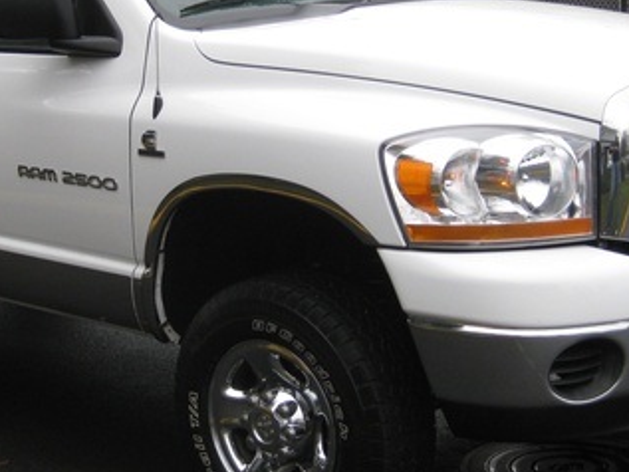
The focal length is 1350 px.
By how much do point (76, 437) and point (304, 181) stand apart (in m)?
1.96

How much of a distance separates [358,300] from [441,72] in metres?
0.65

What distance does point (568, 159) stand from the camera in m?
3.36

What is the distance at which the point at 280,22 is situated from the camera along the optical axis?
13.4ft

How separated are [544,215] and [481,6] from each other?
118 cm

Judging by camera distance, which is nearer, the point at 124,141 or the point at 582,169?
the point at 582,169

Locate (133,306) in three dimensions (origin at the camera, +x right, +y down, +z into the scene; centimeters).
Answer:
(-57, 22, 423)

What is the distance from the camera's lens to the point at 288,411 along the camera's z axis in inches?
150

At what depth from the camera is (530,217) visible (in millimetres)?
3357

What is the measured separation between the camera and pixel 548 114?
341 centimetres

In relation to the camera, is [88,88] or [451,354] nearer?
[451,354]

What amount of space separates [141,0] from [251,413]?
1340 millimetres

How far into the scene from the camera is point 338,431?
3.63 meters

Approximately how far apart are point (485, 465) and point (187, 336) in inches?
49.1

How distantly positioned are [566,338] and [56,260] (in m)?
1.86

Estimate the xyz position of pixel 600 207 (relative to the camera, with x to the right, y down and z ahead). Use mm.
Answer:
(701, -72, 3374)

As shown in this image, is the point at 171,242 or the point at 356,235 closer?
the point at 356,235

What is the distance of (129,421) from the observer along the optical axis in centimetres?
527

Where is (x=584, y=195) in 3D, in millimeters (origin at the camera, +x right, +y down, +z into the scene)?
(662, -101, 3371)

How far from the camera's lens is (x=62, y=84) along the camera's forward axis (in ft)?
14.3

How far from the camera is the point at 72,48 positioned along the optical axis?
13.8ft
